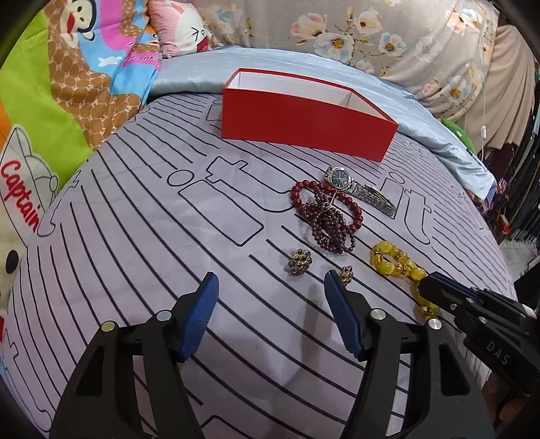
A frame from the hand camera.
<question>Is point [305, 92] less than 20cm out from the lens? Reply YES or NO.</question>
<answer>NO.</answer>
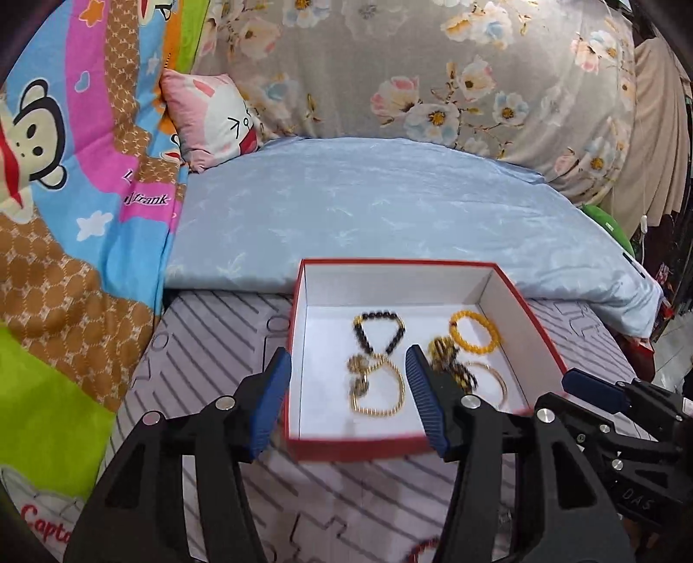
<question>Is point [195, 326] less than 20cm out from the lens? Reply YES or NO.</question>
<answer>NO.</answer>
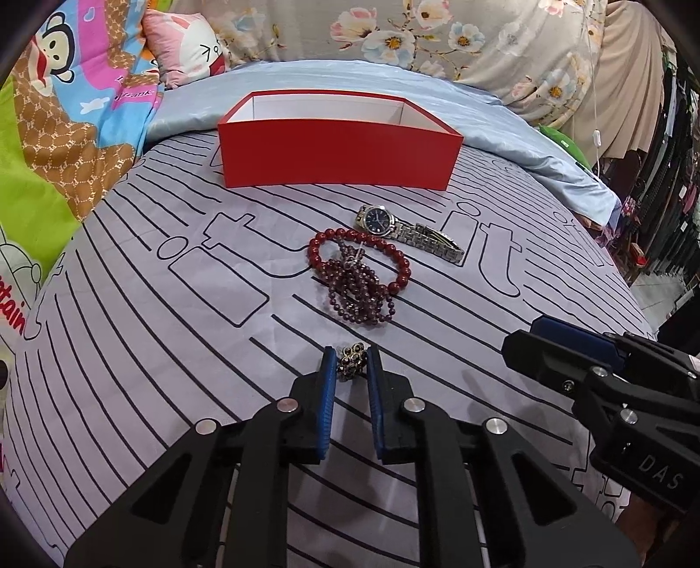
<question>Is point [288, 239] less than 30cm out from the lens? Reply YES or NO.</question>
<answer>YES.</answer>
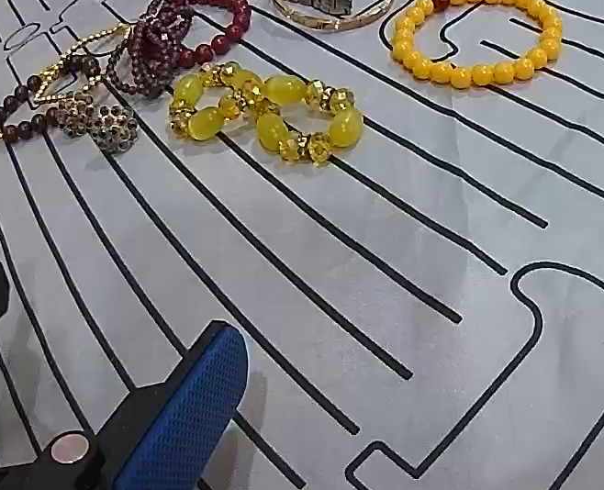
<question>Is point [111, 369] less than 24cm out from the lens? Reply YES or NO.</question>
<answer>YES.</answer>
